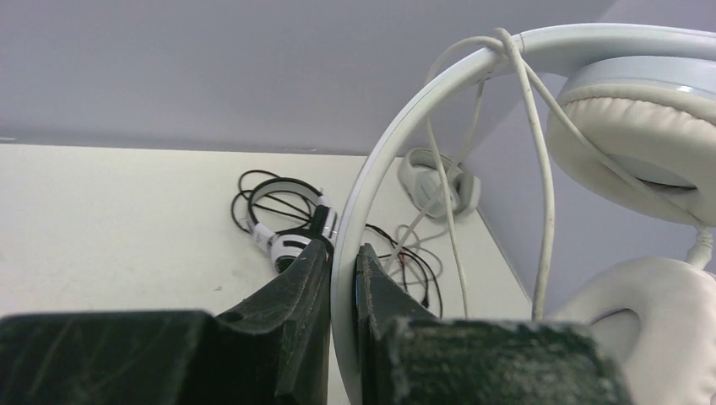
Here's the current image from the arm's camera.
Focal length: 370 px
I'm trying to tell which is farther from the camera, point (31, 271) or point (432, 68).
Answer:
Point (432, 68).
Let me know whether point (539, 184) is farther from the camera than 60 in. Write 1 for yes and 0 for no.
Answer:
0
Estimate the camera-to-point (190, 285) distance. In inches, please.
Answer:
That's 21.3 in.
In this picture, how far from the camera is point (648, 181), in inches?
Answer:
It's about 5.7 in away.
